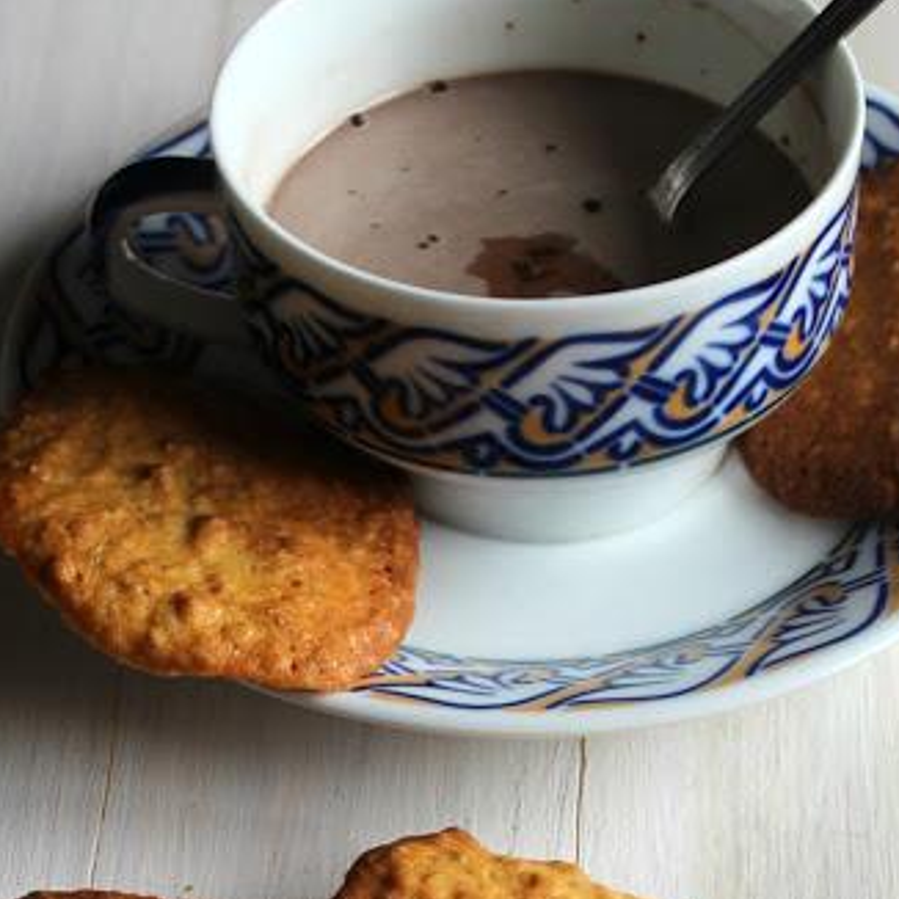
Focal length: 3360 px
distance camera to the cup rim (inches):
18.1
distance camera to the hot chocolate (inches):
20.4
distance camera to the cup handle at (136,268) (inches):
20.3
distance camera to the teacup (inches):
18.4
